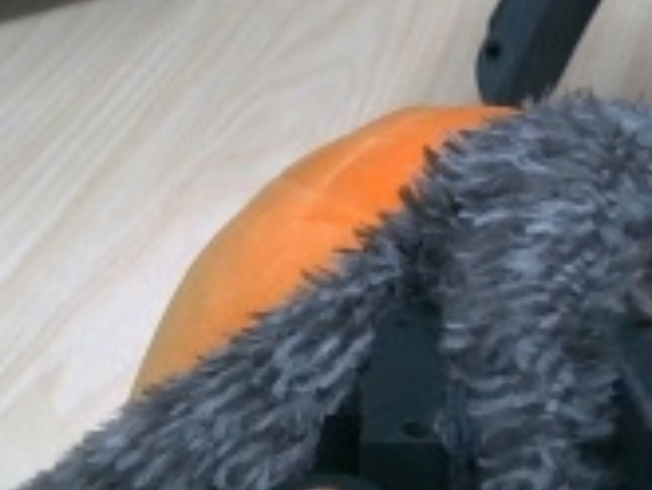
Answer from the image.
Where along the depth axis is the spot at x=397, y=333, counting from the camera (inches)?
3.7 in.

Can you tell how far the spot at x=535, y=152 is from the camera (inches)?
4.4 in.

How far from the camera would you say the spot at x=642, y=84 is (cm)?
30.9 cm.

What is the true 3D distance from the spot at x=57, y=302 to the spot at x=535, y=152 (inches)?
7.4 in.

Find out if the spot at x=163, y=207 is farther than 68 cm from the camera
No.

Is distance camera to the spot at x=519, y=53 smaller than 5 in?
No.

